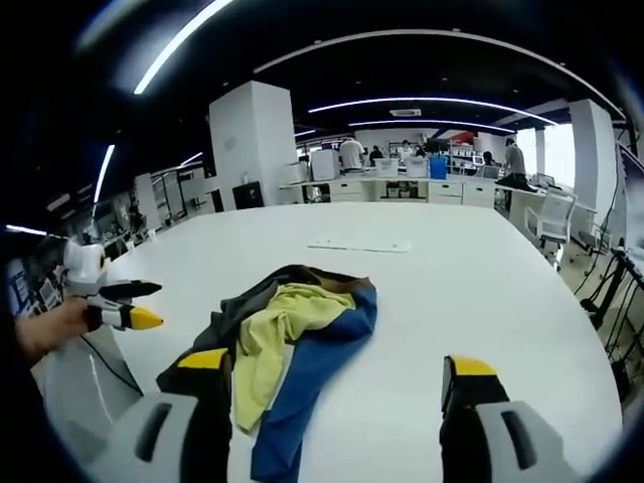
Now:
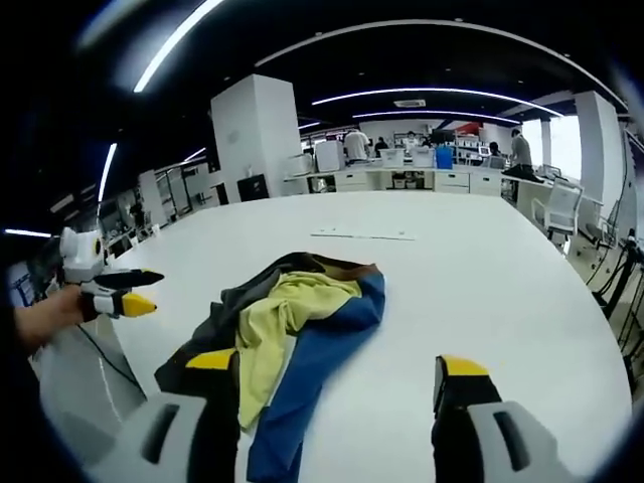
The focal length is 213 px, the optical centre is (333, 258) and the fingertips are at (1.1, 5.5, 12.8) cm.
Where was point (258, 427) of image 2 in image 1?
[260, 429]
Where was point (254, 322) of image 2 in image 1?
[254, 332]
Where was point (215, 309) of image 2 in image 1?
[216, 318]
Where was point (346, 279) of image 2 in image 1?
[341, 291]
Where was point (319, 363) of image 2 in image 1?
[316, 371]
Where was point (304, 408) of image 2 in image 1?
[302, 412]
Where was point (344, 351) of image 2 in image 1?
[339, 359]
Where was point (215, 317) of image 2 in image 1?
[216, 326]
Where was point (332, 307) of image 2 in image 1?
[328, 318]
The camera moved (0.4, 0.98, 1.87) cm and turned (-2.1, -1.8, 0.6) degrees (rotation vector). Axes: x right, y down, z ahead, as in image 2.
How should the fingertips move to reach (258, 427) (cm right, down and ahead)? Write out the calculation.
In image 1: (260, 429)
Lens distortion: large, but it mostly cancels out here
With the camera's turn undone = (260, 429) rotated by (2.1, 1.8, -0.6) degrees = (271, 416)
Disparity in x = 271 - 258 = 13 px
Pixels from centre = 271 - 333 = -62 px
Depth = (focal length * move right - pixels from centre * move ahead) / disparity = (213 * 0.4 - (-62) * 1.87) / 13 = (85.2 - (-115.94)) / 13 = 201.14 / 13 = 15.5 cm
Right of the camera: about -7.7 cm
Down from the camera: about 17.2 cm
From the fingertips = (right, down, depth) - fingertips = (-7.7, 17.2, 15.5) - (1.1, 5.5, 12.8) = (-8.8, 11.7, 2.7) cm
Between the fingers? no
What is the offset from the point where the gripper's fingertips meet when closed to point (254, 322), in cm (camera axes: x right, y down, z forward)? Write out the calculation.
In image 1: (254, 332)
Lens distortion: small
With the camera's turn undone = (254, 332) rotated by (2.1, 1.8, -0.6) degrees = (263, 323)
Disparity in x = 263 - 254 = 9 px, too small to triangulate
Depth: about 25.2 cm
Right of the camera: about -10.3 cm
Down from the camera: about 8.3 cm
From the fingertips = (right, down, depth) - fingertips = (-10.3, 8.3, 25.2) - (1.1, 5.5, 12.8) = (-11.4, 2.8, 12.4) cm
Between the fingers? no
